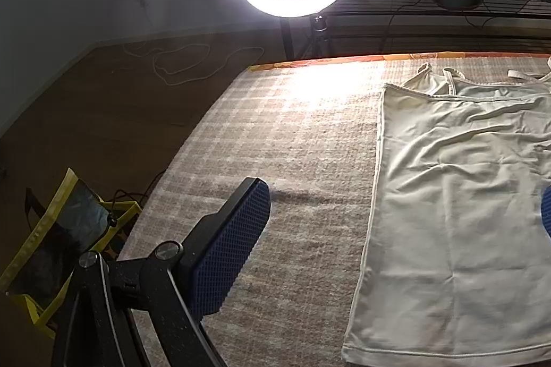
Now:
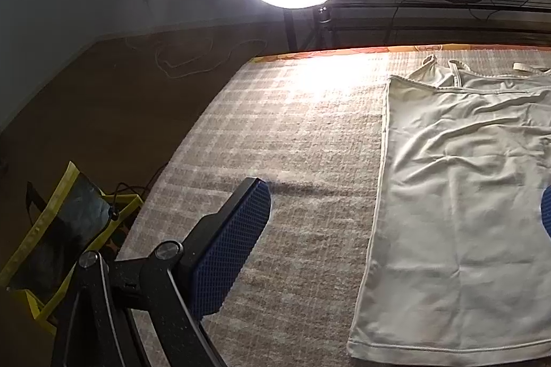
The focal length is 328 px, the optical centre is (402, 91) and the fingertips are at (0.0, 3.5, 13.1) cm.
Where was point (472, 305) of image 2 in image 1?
[464, 310]
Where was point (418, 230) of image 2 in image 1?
[412, 237]
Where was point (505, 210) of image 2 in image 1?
[498, 217]
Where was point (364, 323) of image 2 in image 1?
[359, 329]
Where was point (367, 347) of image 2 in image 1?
[362, 352]
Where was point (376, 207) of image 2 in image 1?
[370, 214]
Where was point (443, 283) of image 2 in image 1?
[437, 289]
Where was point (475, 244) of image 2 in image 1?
[467, 251]
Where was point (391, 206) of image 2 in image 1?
[386, 213]
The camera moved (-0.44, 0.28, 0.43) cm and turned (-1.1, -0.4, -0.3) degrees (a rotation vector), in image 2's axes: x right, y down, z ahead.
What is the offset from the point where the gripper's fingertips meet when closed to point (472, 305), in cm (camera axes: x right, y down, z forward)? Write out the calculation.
Match in image 1: (464, 310)
Lens distortion: too large to triangulate
Estimated depth ≈ 23.1 cm
Right of the camera ≈ 6.0 cm
Down from the camera ≈ 18.2 cm
Offset = (right, down, depth) − fingertips = (6.0, 18.2, 23.1) − (0.0, 3.5, 13.1) = (6.0, 14.7, 10.0) cm
Is that point where the fingertips would close? no
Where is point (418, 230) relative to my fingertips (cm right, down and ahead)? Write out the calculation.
Match in image 1: (412, 237)
Lens distortion: small
With the camera's turn undone = (412, 237) rotated by (1.1, 0.4, 0.3) degrees = (413, 230)
Disparity in x = 413 − 418 = -5 px, too small to triangulate
Estimated depth ≈ 30.3 cm
Right of the camera ≈ 1.6 cm
Down from the camera ≈ 13.8 cm
Offset = (right, down, depth) − fingertips = (1.6, 13.8, 30.3) − (0.0, 3.5, 13.1) = (1.6, 10.3, 17.2) cm
Is that point where the fingertips would close? no
